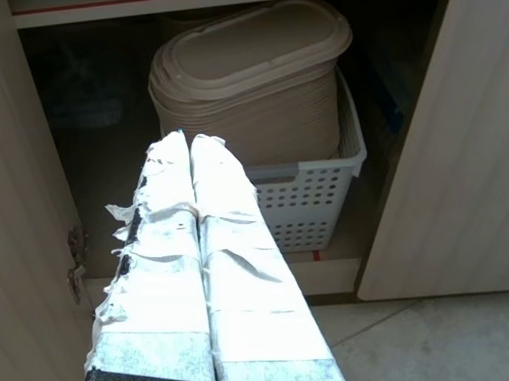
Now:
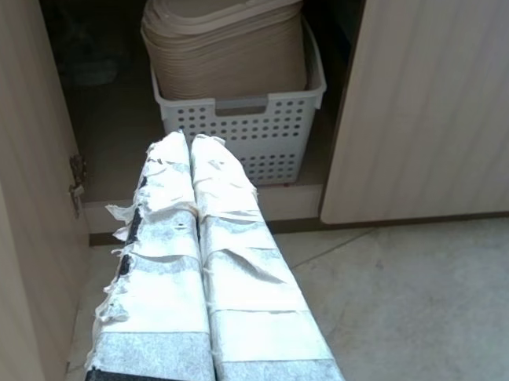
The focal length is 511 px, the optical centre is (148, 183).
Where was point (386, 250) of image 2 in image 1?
[434, 329]
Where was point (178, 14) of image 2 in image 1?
[192, 75]
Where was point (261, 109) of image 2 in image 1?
[290, 178]
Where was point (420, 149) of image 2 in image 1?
[479, 225]
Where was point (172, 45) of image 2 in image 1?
[185, 110]
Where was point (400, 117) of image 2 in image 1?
[459, 193]
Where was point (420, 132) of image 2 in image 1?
[481, 208]
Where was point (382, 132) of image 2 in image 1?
[436, 209]
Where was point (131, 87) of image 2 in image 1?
[138, 131]
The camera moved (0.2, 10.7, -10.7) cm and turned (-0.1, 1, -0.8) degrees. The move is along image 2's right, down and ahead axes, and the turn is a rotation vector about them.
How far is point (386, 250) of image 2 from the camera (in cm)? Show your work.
Same point in image 1: (434, 329)
Lens distortion: small
Corrected for the turn = (434, 329) rotated by (0.1, -1, 0.8) degrees = (420, 331)
Disparity in y = 331 − 250 = 81 px
Pixels from centre = 331 − 183 = 148 px
Depth = (focal length × move down − pixels from centre × move ahead) / disparity = (511 × 10.7 − 148 × (-10.7)) / 81 = (5467.7 − (-1583.6)) / 81 = 7051.3 / 81 = 87.1 cm
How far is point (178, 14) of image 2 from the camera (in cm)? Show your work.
Same point in image 1: (192, 75)
Lens distortion: small
Corrected for the turn = (192, 75) rotated by (0.1, -1, 0.8) degrees = (185, 75)
Disparity in y = 75 − 14 = 61 px
Pixels from centre = 75 − 183 = -108 px
Depth = (focal length × move down − pixels from centre × move ahead) / disparity = (511 × 10.7 − (-108) × (-10.7)) / 61 = (5467.7 − 1155.6) / 61 = 4312.1 / 61 = 70.7 cm
